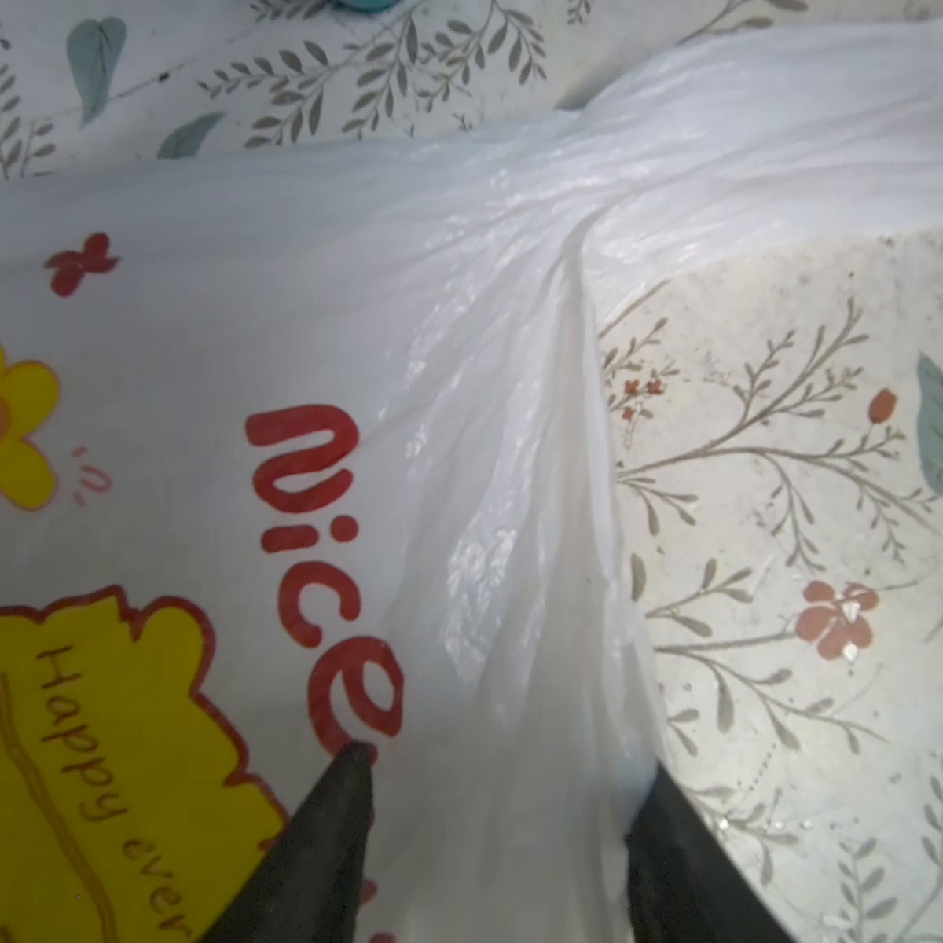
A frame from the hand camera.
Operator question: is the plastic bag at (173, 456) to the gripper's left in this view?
yes
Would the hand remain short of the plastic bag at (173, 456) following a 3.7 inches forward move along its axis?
no
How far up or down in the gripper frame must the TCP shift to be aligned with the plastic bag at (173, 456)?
up 1.2 inches
